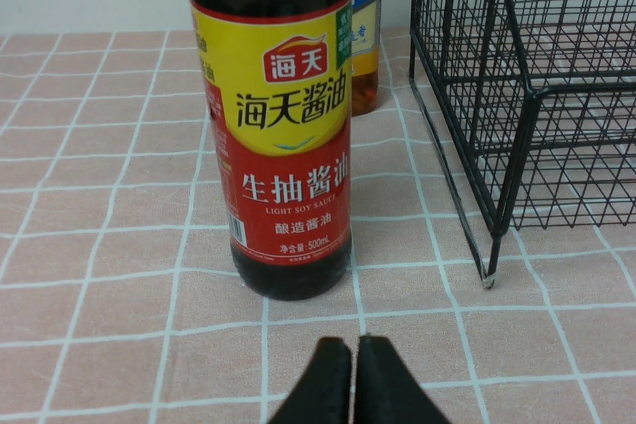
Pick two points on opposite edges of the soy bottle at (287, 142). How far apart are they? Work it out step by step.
Physical size ≈ 5.6 cm
Edges: (215, 143), (349, 142)
Apparent size = √((349 - 215)² + (143 - 142)²) = 134 px
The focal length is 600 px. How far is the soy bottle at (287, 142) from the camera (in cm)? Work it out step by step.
Depth = focal length × physical size / apparent size = 600 × 5.6 / 134 = 25.1 cm
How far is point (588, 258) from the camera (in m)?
0.335
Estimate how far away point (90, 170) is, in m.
0.396
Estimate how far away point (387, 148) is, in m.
0.417
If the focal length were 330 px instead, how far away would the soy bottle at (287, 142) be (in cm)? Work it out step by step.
Depth = focal length × physical size / apparent size = 330 × 5.6 / 134 = 13.8 cm
